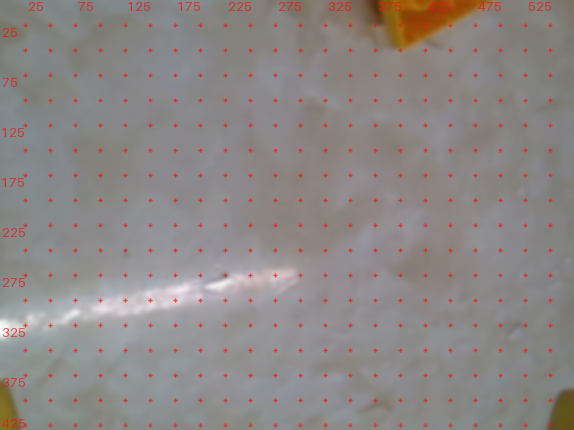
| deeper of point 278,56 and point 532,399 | point 532,399 |
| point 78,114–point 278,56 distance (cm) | 7.2 |
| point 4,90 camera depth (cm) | 14.9 |
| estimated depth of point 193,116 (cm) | 18.1 |
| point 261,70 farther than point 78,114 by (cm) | 2.8 |
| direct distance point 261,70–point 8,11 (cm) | 8.1 |
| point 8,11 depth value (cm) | 14.4 |
